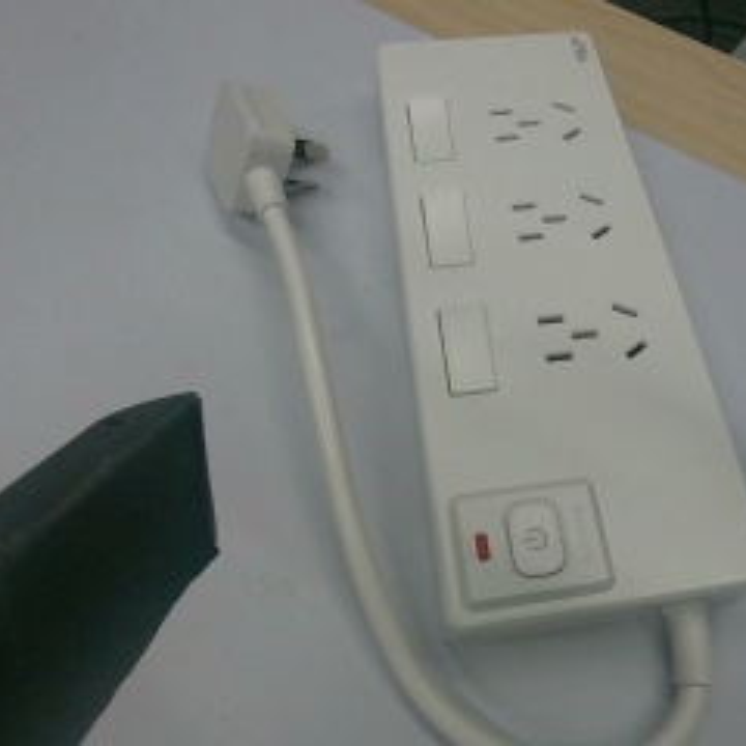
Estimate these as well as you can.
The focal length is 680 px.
With x set to the white plug's center column, would img[:, x:] contain the power button near 536,542's center?
Options: yes | no
yes
If a text caption were centered exactly between the power button near 536,542 and the white plug, on which side of the caption would the power button near 536,542 be: right or left?
Options: right | left
right
